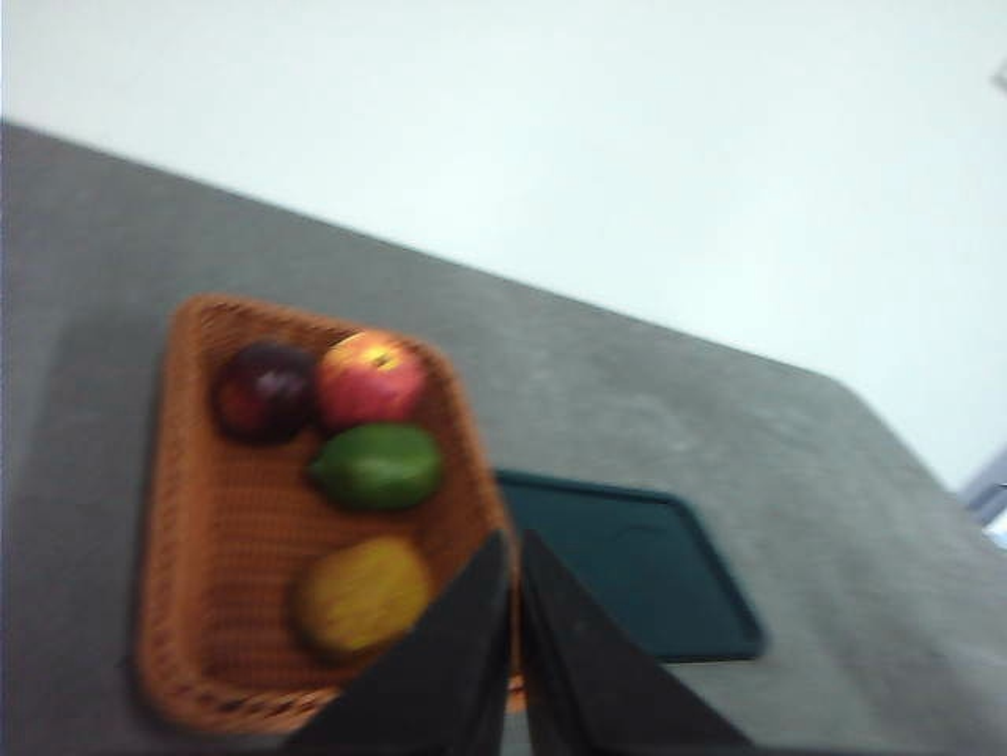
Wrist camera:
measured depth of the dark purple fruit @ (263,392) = 433 mm
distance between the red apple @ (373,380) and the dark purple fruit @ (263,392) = 68 mm
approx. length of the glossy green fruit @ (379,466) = 83 mm
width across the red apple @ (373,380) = 73 mm
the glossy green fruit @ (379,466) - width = 53 mm
